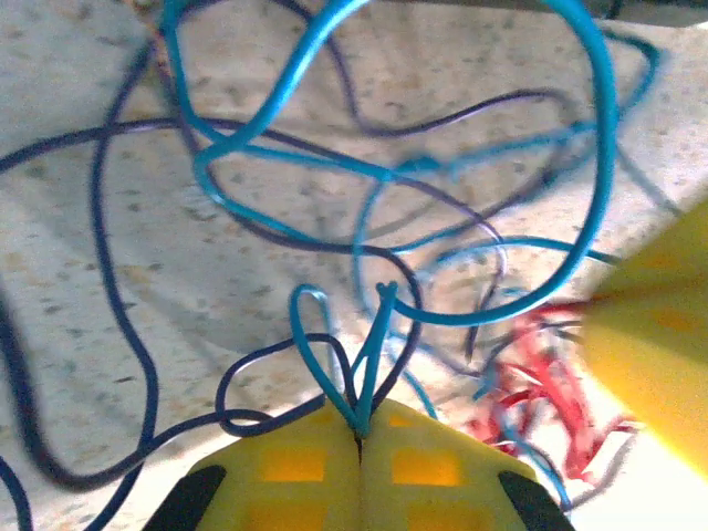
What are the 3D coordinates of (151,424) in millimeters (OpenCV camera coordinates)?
(-42, 33, 88)

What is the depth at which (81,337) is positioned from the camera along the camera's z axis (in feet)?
0.257

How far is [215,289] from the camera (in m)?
0.087

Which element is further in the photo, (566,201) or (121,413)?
(566,201)

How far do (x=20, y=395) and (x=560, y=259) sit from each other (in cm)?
13.7

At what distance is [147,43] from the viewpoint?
72 millimetres

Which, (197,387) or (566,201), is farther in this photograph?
(566,201)

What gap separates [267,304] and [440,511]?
53 mm

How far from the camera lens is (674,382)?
0.066 m

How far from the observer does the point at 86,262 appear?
2.98 inches

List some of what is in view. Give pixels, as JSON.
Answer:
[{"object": "light blue cable", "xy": [332, 365]}]

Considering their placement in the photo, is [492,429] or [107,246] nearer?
[107,246]

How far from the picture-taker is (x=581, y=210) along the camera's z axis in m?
0.131

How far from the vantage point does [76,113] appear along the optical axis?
70 mm

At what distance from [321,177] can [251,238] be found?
0.064 feet

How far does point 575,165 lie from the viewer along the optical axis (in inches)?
4.91

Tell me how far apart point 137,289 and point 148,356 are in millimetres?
14

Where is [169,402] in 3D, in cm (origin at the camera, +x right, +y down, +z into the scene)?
(-3.8, 2.8, 8.8)
